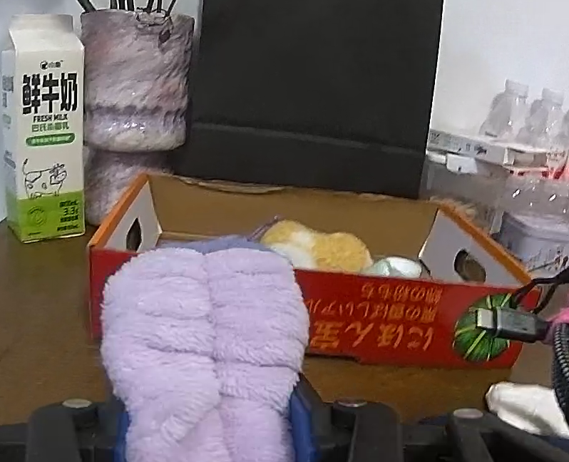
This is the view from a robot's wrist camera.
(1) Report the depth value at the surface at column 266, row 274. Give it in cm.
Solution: 15 cm.
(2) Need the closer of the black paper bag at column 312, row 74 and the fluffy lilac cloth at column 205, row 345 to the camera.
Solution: The fluffy lilac cloth.
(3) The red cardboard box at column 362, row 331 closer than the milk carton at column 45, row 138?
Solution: Yes.
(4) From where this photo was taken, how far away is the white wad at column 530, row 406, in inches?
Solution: 12 in.
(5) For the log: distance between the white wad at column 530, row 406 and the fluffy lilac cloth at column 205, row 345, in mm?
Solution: 270 mm.
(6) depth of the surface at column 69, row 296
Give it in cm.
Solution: 41 cm.
